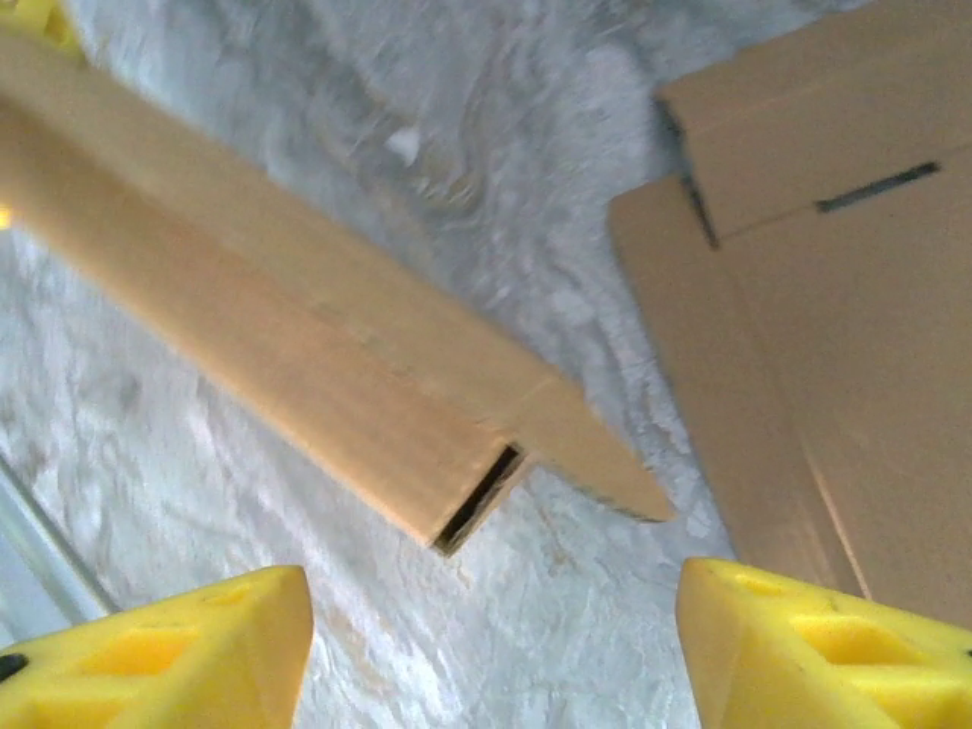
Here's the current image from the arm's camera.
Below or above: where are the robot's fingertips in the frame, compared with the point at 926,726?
above
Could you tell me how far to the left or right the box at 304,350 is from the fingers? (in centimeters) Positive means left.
+4.6
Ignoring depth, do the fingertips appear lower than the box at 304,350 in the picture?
yes
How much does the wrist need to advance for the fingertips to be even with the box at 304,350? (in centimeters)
6.5
